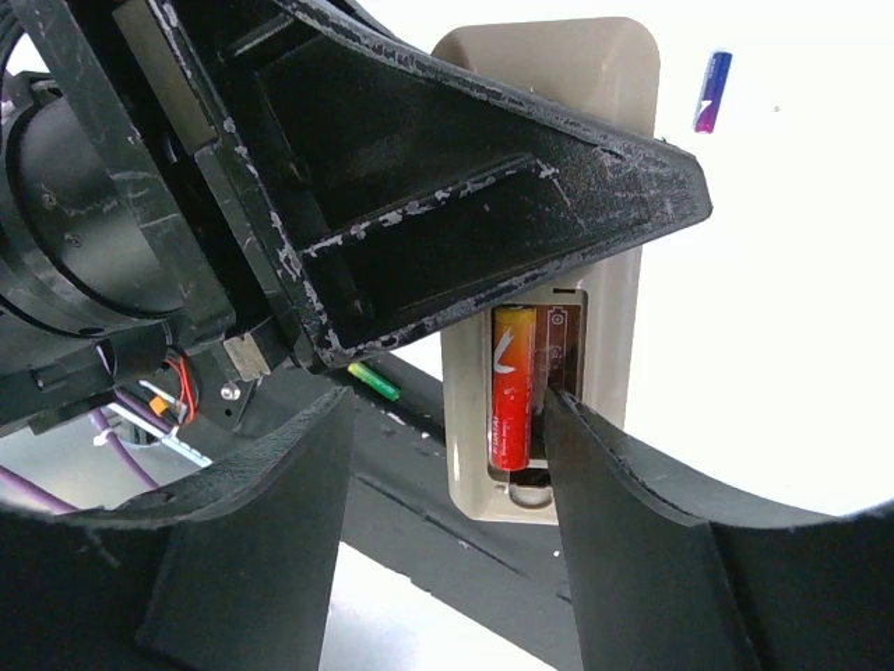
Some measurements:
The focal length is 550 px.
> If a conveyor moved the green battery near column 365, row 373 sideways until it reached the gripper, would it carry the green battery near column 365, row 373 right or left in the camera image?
Right.
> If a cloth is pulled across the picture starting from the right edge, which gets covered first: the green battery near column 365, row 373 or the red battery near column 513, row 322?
The red battery.
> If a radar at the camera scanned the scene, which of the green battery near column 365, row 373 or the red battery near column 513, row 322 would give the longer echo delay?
The green battery.
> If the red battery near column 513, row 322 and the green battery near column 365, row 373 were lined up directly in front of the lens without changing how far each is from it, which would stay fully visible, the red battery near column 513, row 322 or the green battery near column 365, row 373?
The red battery.
